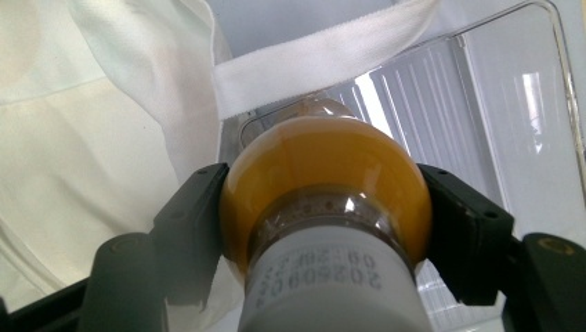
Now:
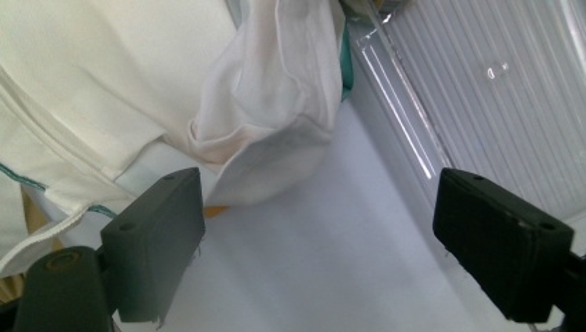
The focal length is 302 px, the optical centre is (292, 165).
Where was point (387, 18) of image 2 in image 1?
hidden
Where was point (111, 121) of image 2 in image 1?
[75, 249]
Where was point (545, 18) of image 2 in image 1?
hidden
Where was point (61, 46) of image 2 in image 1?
[38, 158]
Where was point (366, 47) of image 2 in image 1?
hidden
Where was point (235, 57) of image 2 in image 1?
hidden
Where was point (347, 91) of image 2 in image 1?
hidden
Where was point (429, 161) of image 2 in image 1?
hidden
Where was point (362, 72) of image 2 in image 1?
hidden
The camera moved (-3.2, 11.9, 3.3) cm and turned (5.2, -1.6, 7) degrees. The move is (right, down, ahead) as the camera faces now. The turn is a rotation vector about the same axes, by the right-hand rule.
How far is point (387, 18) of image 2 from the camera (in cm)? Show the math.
Same point in image 1: hidden, so can't triangulate
Depth ≈ 20.0 cm
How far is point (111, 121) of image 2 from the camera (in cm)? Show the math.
Same point in image 1: (75, 249)
Lens distortion: small
Without the rotation = (75, 249) rotated by (-5.2, 1.6, -7) degrees = (94, 303)
Disparity in y = 303 - 121 = 182 px
Pixels from centre = 303 - 165 = 138 px
Depth = (focal length * move down - pixels from centre * move ahead) / disparity = (302 * 11.9 - 138 * 3.3) / 182 = (3593.8 - 455.4) / 182 = 3138.4 / 182 = 17.2 cm
